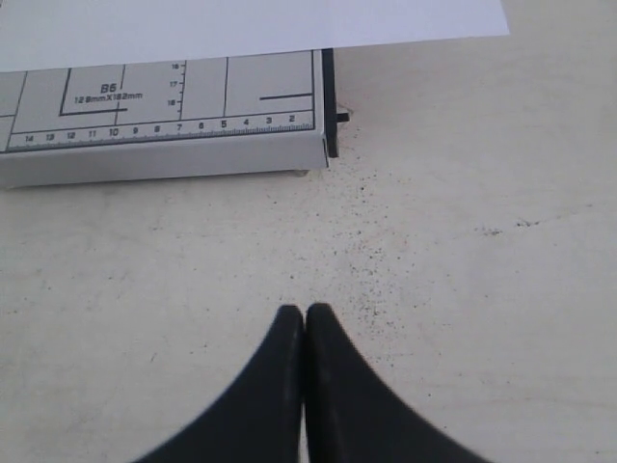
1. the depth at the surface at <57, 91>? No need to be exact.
Depth: 9 in.
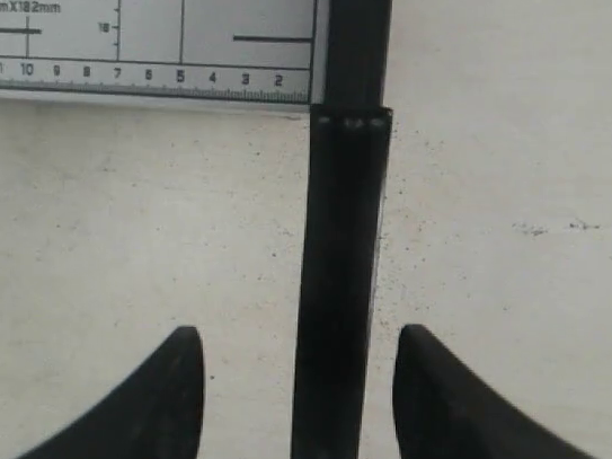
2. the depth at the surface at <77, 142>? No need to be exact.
Depth: 8 in.
